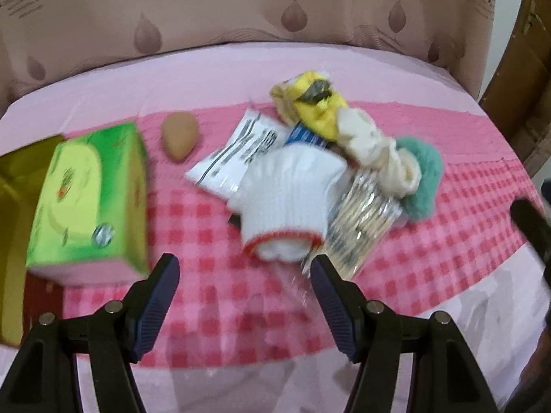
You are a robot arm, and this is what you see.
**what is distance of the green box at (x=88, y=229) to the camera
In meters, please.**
Maybe 0.139 meters.

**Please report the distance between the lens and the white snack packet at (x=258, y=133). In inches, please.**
I'd say 10.1 inches.

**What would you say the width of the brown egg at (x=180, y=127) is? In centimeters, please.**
That'd be about 4.1 centimeters.

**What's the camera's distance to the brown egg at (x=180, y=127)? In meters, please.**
Roughly 0.240 meters from the viewpoint.

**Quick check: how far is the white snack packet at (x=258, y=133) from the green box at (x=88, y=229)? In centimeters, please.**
I'd say 18.8 centimeters.

